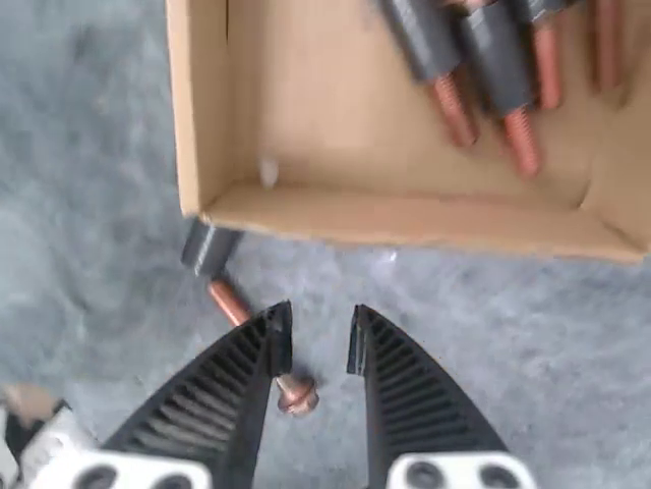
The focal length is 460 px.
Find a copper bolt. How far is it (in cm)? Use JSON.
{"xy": [462, 127], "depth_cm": 16.4}
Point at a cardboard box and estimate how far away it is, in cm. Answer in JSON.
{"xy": [301, 84], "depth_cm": 17.2}
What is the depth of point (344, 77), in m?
0.17
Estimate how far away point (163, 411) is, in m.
0.09
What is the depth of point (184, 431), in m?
0.09
